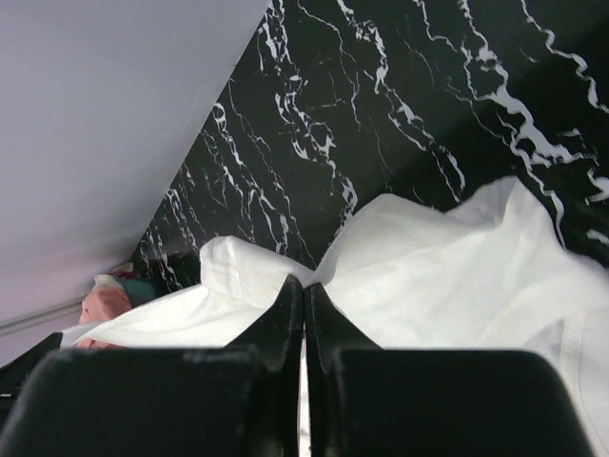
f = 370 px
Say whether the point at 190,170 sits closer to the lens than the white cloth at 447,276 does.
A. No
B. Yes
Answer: A
